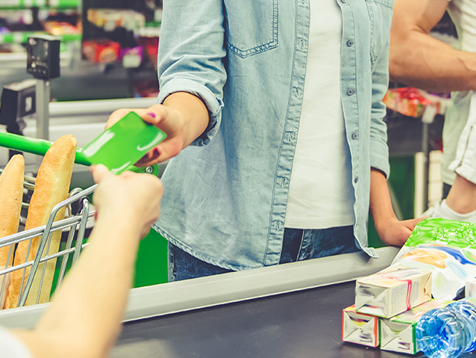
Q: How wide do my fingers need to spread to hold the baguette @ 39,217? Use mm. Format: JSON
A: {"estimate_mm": 64}
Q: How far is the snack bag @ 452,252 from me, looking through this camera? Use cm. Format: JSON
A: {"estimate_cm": 193.2}
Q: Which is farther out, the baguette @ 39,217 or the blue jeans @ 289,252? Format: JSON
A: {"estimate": "blue jeans"}
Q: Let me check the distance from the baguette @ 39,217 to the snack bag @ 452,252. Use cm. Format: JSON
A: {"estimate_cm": 75.2}
